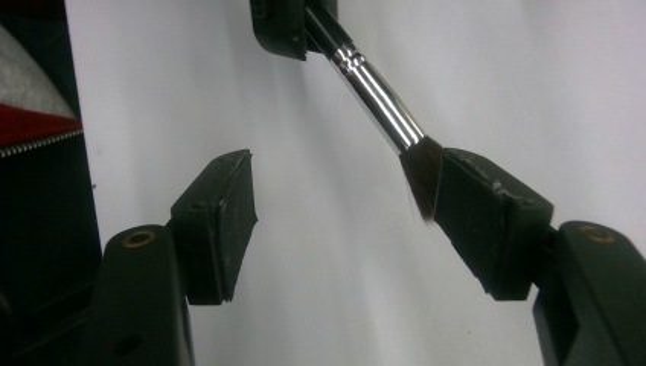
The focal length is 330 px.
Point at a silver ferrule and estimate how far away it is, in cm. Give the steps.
Pixel: (375, 93)
Edges: (364, 105), (389, 87)
Apparent span = √((389 − 364)² + (105 − 87)²) = 31 px
True span ≈ 1.1 cm
Depth = focal length × true span / apparent span = 330 × 1.1 / 31 = 11.7 cm
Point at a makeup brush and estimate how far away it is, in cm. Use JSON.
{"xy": [418, 150], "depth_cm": 10.9}
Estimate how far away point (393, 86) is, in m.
0.197
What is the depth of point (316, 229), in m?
0.186
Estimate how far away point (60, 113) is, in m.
0.229
